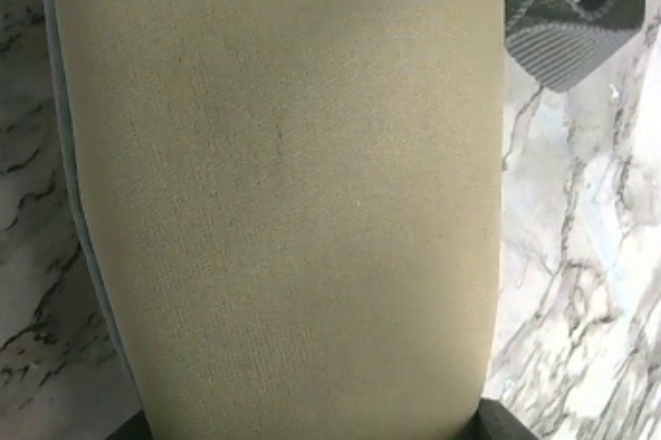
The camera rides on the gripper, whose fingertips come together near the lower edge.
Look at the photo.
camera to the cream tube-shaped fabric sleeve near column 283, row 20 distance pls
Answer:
The camera sees the cream tube-shaped fabric sleeve near column 283, row 20 at a depth of 9.7 centimeters.
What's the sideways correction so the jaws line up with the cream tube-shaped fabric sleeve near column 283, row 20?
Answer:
Relative to the jaws, the side-to-side position of the cream tube-shaped fabric sleeve near column 283, row 20 is 0.4 centimeters left.
